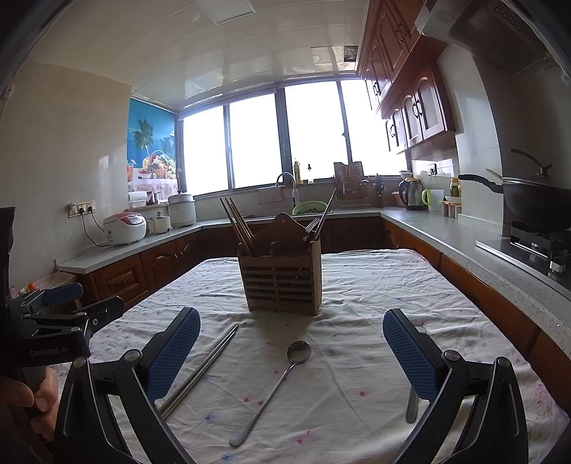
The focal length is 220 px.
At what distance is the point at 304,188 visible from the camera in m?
2.047

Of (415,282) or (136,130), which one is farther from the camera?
(136,130)

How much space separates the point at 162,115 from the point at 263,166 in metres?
1.445

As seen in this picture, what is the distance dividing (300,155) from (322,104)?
25.43 inches

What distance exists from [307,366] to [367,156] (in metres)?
2.243

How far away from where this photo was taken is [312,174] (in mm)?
2106

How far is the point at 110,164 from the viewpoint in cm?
125.5

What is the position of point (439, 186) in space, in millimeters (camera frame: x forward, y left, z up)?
(1399, -1178, 465)

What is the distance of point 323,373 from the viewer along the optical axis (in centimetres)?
24.7

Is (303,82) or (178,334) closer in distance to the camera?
(178,334)

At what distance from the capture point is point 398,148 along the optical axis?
5.140 feet

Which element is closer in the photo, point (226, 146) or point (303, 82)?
point (303, 82)

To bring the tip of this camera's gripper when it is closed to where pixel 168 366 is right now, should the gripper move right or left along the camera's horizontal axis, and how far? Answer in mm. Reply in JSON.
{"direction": "left", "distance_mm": 50}

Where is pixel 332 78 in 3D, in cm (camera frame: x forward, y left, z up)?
(188.1, -46.7, 183.9)

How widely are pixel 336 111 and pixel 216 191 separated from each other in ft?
5.348

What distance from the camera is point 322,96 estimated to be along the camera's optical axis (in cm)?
200.4

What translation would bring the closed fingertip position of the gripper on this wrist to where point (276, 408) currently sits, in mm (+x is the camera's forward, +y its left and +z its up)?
(66, 17, -146)

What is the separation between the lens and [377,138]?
6.559 feet

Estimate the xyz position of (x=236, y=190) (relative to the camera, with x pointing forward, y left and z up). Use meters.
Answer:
(2.334, 0.593, 0.604)

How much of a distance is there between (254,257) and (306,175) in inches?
72.22

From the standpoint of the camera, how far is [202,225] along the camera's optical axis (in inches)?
69.50

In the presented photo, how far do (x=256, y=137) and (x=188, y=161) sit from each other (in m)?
0.942

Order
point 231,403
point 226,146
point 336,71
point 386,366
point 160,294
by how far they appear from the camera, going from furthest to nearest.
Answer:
point 226,146 > point 336,71 > point 160,294 > point 386,366 > point 231,403

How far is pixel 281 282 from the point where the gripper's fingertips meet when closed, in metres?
0.268

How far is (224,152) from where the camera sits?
7.632ft

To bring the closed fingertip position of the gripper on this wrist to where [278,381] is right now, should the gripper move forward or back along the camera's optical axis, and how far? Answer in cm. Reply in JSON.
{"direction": "forward", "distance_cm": 10.8}

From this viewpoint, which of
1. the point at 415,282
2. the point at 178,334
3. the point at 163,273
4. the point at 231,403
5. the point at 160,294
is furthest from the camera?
the point at 163,273
